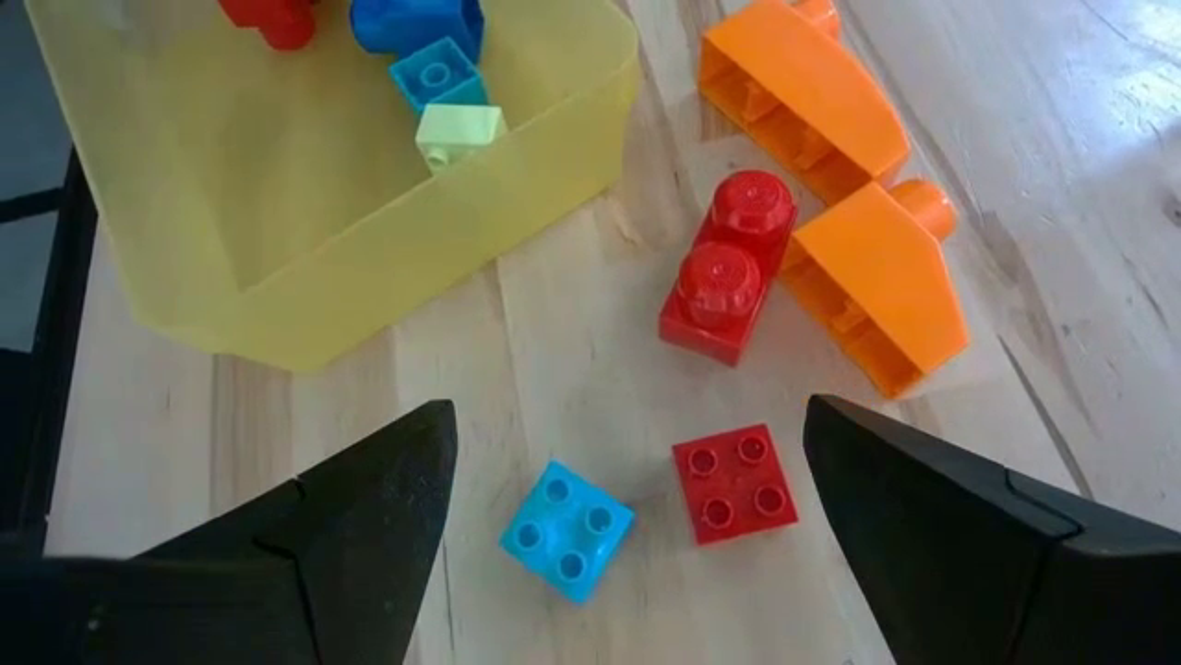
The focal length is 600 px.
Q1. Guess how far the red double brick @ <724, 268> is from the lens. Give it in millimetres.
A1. Roughly 196mm.

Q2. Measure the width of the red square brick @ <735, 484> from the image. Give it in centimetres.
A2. Roughly 3.2cm.

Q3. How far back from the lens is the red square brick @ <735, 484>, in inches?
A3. Roughly 7.3in.

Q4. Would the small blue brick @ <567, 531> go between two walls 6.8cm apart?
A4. Yes.

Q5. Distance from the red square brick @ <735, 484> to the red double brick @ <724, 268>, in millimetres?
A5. Roughly 69mm.

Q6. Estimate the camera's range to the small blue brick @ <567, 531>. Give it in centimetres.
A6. Roughly 18.5cm.

